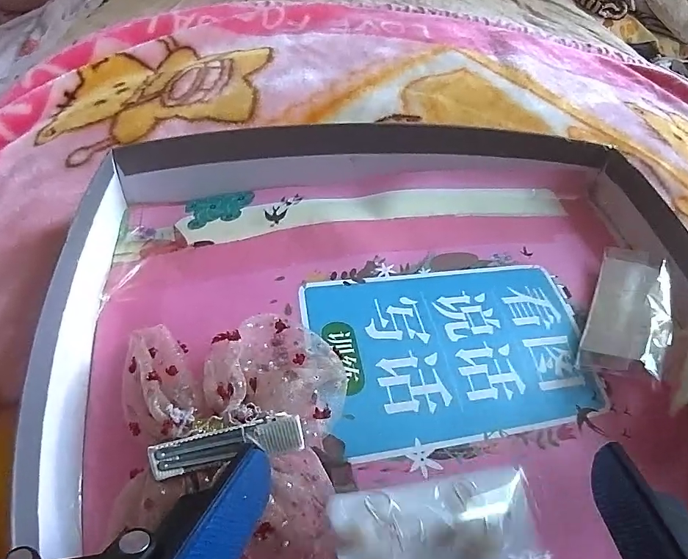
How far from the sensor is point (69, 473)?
0.128m

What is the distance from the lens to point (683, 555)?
0.050 meters

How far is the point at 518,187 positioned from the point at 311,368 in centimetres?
18.4

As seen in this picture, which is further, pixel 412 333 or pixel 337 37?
pixel 337 37

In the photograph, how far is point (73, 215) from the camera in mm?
230

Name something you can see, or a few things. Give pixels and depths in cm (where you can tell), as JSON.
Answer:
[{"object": "small clear packet", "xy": [628, 314]}, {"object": "pink sheer bow clip", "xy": [239, 394], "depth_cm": 13.2}, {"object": "grey-walled box", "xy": [62, 277], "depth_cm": 15.6}]

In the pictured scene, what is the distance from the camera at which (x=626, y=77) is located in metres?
0.506

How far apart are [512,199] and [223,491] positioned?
8.92 inches

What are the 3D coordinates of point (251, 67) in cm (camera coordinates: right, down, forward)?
(-8.9, -18.9, 37.0)

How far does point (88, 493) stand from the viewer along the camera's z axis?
0.132m

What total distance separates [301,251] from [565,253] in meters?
0.140

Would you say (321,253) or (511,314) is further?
(321,253)

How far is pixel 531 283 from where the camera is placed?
206mm

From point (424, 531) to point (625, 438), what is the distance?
0.340ft

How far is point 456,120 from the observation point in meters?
0.321

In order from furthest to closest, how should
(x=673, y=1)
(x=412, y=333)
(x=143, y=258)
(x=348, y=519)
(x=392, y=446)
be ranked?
(x=673, y=1) > (x=143, y=258) > (x=412, y=333) > (x=392, y=446) > (x=348, y=519)

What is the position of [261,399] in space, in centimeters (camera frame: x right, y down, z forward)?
(-2.6, 3.5, 13.2)

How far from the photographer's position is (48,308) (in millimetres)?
143
